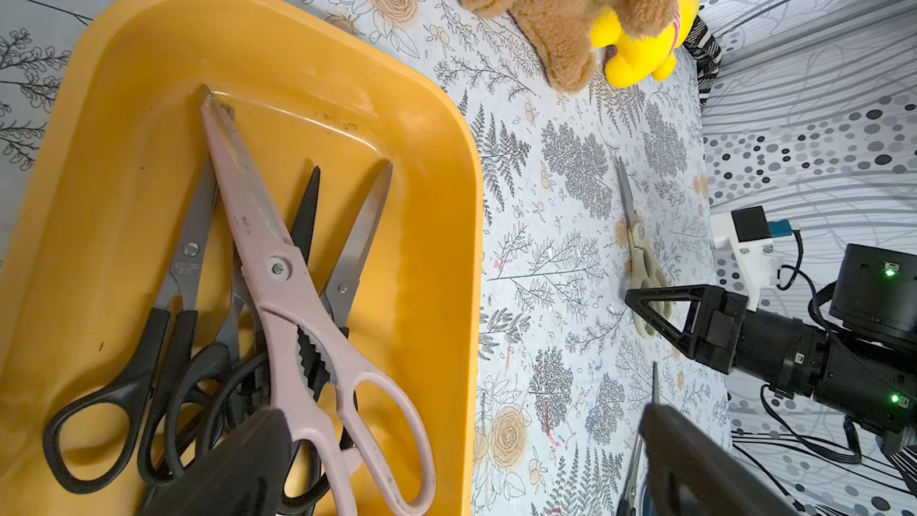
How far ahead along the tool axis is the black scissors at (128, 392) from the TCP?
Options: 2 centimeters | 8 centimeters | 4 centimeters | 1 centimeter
4 centimeters
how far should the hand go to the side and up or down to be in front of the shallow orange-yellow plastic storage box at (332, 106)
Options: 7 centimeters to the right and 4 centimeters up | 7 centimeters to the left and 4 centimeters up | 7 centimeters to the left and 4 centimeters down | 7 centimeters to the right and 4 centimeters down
7 centimeters to the left and 4 centimeters up
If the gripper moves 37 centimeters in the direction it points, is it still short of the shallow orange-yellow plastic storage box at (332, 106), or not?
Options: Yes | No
No
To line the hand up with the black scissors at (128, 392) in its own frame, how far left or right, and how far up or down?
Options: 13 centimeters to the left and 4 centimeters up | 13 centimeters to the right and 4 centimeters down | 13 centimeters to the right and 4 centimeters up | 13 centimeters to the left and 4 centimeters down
13 centimeters to the left and 4 centimeters down
